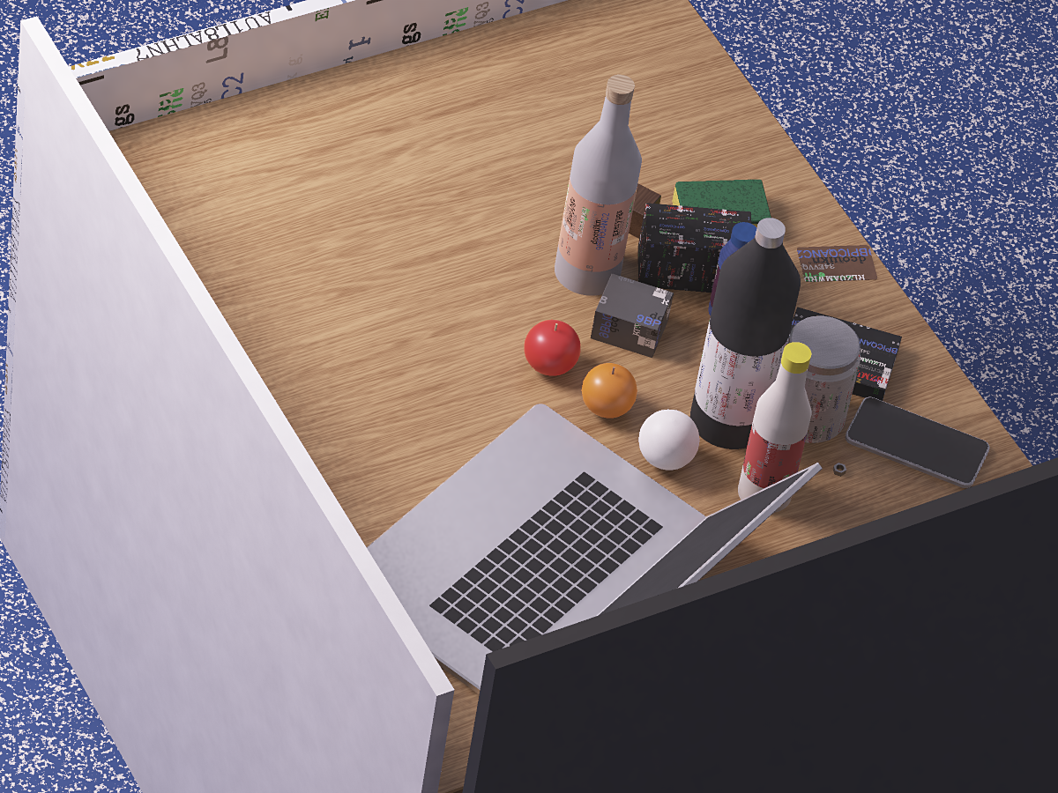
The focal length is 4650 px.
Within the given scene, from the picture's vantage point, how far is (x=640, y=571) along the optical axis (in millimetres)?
5003

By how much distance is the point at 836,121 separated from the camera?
652.2cm

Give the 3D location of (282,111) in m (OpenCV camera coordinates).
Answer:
(-0.287, -0.332, 5.417)

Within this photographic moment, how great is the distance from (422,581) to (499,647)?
0.12 m

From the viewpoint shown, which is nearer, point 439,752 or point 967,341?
point 439,752

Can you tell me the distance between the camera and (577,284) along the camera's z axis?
526.8cm

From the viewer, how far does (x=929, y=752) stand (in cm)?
500.9

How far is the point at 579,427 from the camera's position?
16.880 feet

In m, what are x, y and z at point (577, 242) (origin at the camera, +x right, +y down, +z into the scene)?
(0.055, -0.173, 5.222)

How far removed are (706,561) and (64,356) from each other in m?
0.97

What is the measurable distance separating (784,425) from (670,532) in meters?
0.18

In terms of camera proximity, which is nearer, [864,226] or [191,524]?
[191,524]

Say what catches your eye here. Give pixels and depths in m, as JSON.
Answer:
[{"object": "card", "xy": [837, 263], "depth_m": 5.354}]

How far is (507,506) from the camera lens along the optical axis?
5042 millimetres

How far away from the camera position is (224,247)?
526.5 centimetres

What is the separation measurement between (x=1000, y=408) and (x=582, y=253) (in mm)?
1135

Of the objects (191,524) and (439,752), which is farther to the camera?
(191,524)

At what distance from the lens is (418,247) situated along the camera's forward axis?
5299 mm
